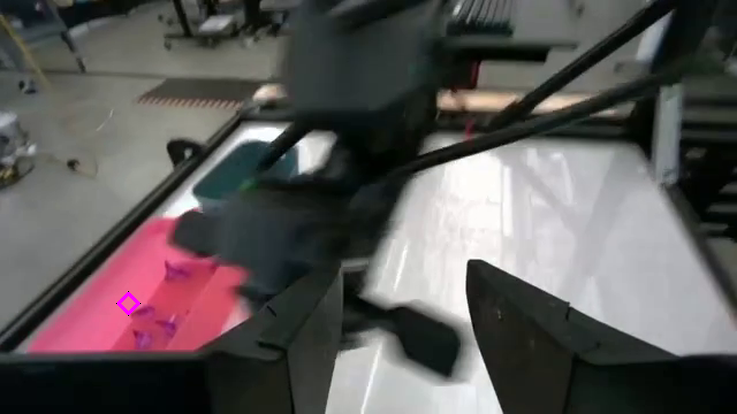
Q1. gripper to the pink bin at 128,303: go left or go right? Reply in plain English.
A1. Left, no doubt.

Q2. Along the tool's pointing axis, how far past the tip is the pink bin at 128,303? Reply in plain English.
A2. That'd be 24.7 cm.

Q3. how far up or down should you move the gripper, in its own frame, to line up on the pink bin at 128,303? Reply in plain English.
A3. Estimate: 17.8 cm down.

